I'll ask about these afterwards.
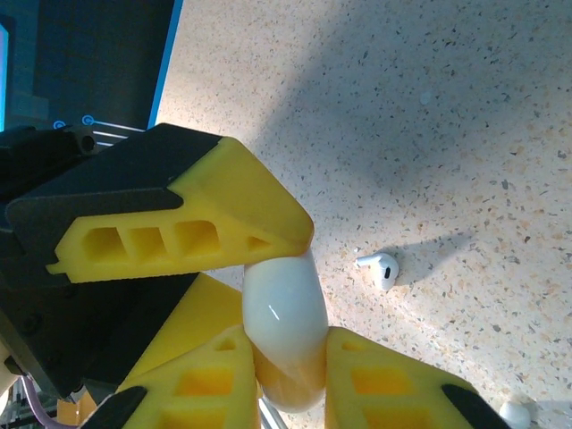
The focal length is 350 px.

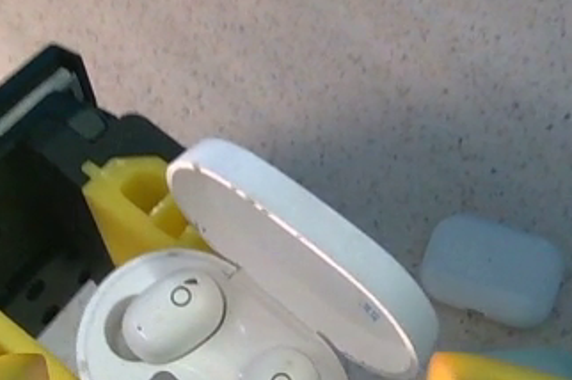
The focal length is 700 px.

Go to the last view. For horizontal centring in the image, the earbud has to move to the right.
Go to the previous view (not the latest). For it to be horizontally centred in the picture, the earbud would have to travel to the left.
